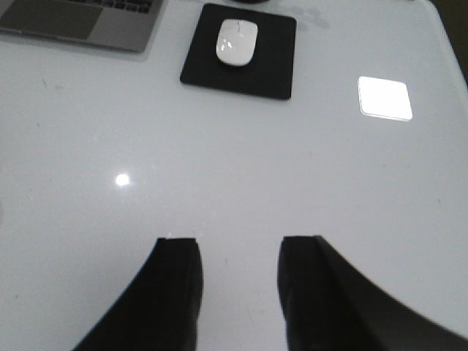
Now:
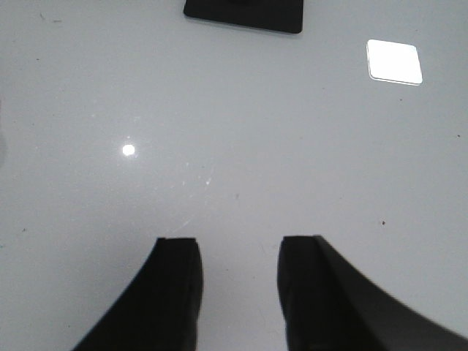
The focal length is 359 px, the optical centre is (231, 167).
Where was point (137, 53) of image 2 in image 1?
[135, 119]
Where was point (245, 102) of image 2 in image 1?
[237, 168]
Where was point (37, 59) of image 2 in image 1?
[38, 126]
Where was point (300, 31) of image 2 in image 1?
[289, 97]
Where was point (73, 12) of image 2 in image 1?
[75, 78]
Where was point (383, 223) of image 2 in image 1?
hidden
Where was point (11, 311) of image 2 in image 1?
out of view
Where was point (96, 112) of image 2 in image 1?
[94, 180]
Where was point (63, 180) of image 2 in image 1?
[58, 250]
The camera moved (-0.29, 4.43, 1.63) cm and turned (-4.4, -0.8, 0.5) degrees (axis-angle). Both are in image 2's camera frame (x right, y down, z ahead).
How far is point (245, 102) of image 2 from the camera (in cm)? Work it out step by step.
In image 1: (237, 168)
Lens distortion: small
Without the rotation = (237, 168) rotated by (4.4, 0.8, -0.5) degrees = (242, 140)
Shift in y = 140 − 102 = 38 px
Pixels from centre = 140 − 167 = -27 px
Depth = (focal length × move down − pixels from centre × move ahead) ÷ shift = (359 × 4.43 − (-27) × 1.63) ÷ 38 = (1590.37 − (-44.01)) ÷ 38 = 1634.38 ÷ 38 = 43.0 cm
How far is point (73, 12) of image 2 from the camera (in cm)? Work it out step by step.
In image 1: (75, 78)
Lens distortion: small
Without the rotation = (75, 78) rotated by (4.4, 0.8, -0.5) degrees = (77, 50)
Shift in y = 50 − 12 = 38 px
Pixels from centre = 50 − 167 = -117 px
Depth = (focal length × move down − pixels from centre × move ahead) ÷ shift = (359 × 4.43 − (-117) × 1.63) ÷ 38 = (1590.37 − (-190.71)) ÷ 38 = 1781.08 ÷ 38 = 46.9 cm
